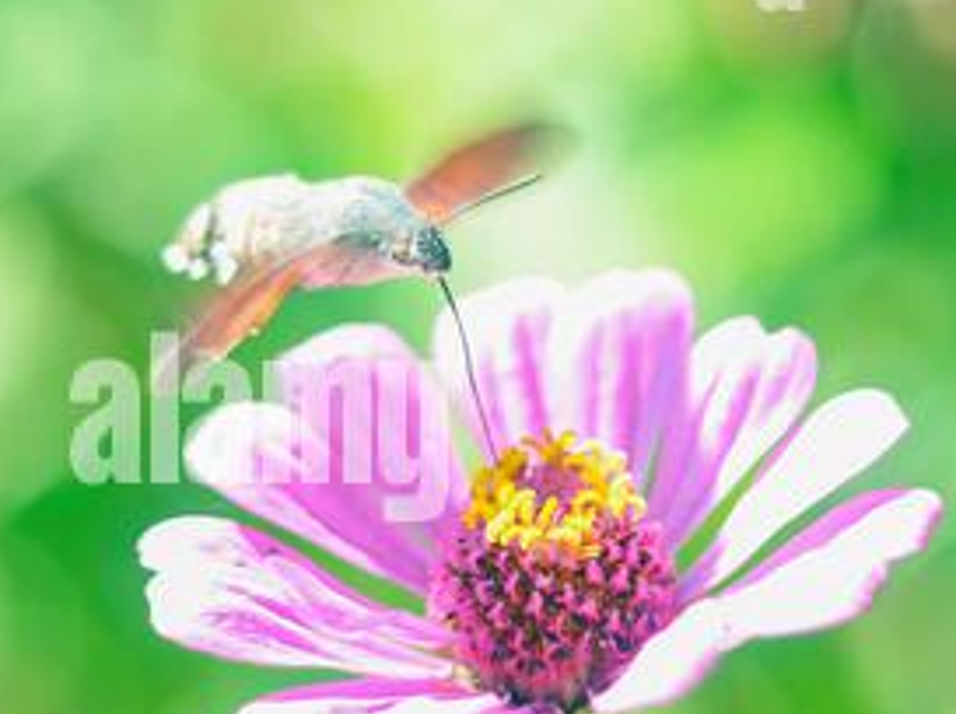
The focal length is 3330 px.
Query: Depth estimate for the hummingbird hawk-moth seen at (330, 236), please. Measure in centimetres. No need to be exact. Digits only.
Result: 26
